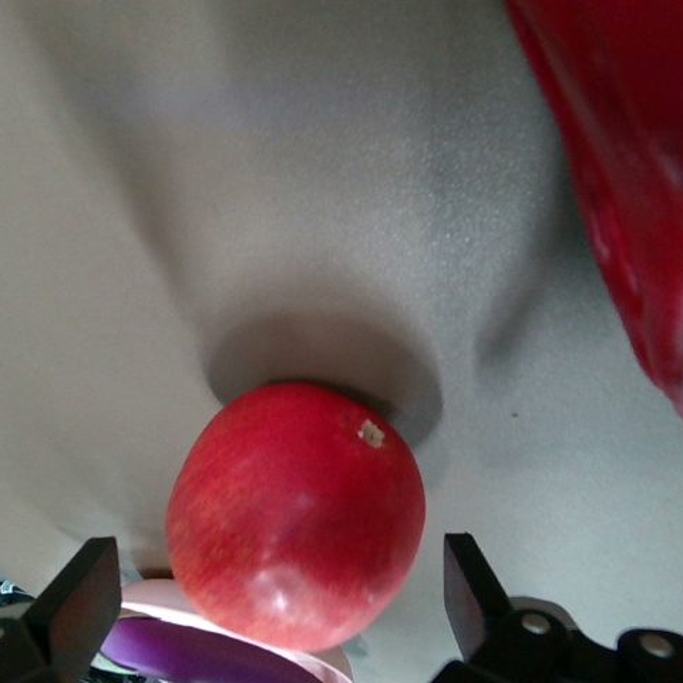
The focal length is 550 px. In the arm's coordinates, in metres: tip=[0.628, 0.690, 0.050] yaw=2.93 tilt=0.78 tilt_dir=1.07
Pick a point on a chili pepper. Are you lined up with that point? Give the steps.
Chili pepper: pixel (655, 86)
Going straight down, the gripper lands at: (282, 544)
Offset right in the picture: about 0.050 m
Offset up in the picture: about 0.133 m
Picture right, in the arm's axes = (cos(yaw), sin(yaw)) = (cos(2.93), sin(2.93)) = (-0.978, 0.210)
Picture up, in the arm's axes = (-sin(yaw), cos(yaw)) = (-0.210, -0.978)
Move = offset right * picture right + offset up * picture up = 0.050 * (-0.978, 0.210) + 0.133 * (-0.210, -0.978) = (-0.077, -0.120) m
Goal = tip + move = (0.628, 0.690) + (-0.077, -0.120) = (0.551, 0.570) m
Distance to move = sqrt((-0.077)^2 + (-0.120)^2) = 0.143 m
Lined up (within 0.02 m)? 0.143 >= 0.02, so no
